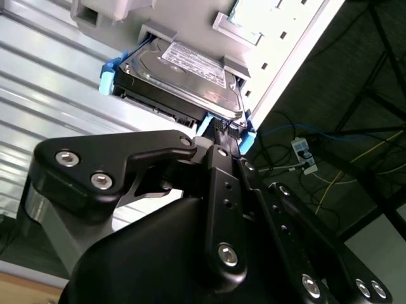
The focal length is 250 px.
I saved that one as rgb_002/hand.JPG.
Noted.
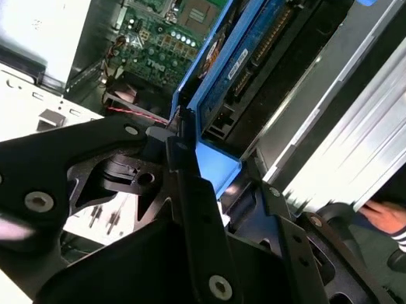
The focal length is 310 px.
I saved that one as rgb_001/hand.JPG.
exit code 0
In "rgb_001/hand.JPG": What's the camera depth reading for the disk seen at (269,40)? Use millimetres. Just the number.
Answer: 127
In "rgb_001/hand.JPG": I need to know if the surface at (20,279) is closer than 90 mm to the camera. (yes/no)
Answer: Yes.
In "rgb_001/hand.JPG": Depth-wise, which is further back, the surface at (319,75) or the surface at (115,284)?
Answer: surface at (319,75)
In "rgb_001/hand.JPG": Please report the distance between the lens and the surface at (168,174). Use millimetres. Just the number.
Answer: 103
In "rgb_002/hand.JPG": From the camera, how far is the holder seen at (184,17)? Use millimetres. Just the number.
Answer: 276
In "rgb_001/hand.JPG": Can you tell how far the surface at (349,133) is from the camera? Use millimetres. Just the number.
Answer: 507
